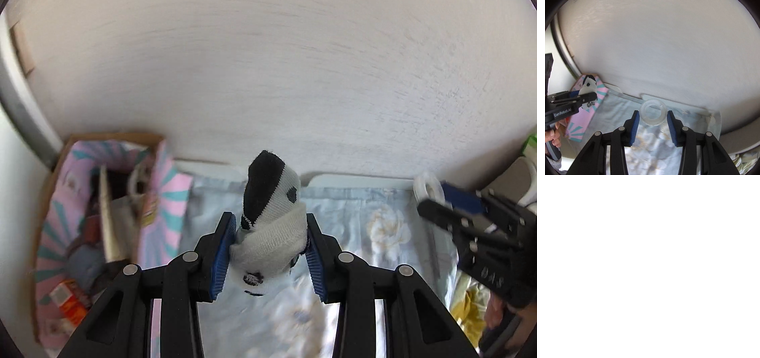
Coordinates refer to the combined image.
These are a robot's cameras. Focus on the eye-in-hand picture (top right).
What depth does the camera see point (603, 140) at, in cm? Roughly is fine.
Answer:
6 cm
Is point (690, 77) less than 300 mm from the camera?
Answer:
Yes
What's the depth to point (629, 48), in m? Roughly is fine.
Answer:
0.19 m
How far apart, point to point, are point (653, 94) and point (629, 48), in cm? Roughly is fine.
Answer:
18 cm
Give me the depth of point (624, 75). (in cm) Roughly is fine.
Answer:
28 cm
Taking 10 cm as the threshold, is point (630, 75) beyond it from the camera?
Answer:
Yes
